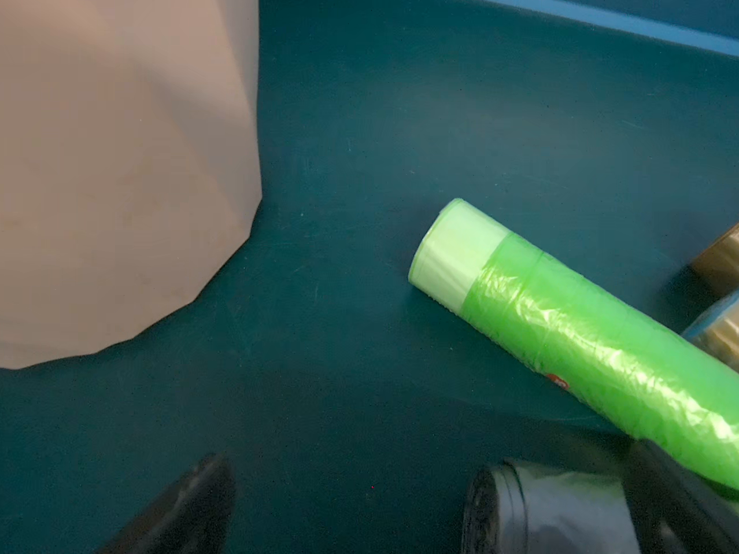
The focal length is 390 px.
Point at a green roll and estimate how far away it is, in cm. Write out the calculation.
Position in the image: (670, 396)
Endpoints: (581, 400), (638, 311)
Size in the image = sqrt((638 - 581)**2 + (400 - 311)**2) = 106 px
True size ~ 3.9 cm
Distance from the camera = focal length * true size / size in the image = 390 * 3.9 / 106 = 14.3 cm
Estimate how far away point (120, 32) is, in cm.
8.9
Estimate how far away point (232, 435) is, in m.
0.14
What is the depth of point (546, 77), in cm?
29.1
